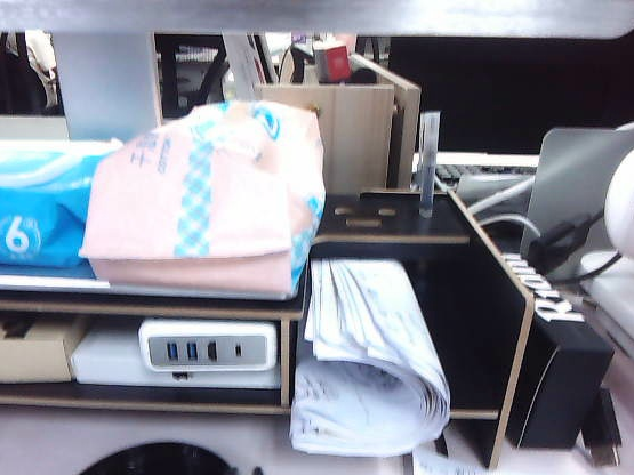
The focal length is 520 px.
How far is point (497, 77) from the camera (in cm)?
66.7
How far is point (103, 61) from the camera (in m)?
0.37
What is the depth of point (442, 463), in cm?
33.4
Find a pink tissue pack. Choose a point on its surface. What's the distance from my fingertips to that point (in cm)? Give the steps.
Where the fingertips would meet: pixel (249, 474), depth ≈ 9.6 cm
Pink tissue pack: pixel (208, 204), depth ≈ 26.7 cm
Ahead = object depth − fingertip depth = 26.7 − 9.6 = 17.1 cm
Right of the fingertips ≈ -3.7 cm
Down from the fingertips ≈ -7.2 cm
Straight-line distance = √(ahead² + right² + down²) = √(17.1² + (-3.7)² + (-7.2)²) = 18.9 cm
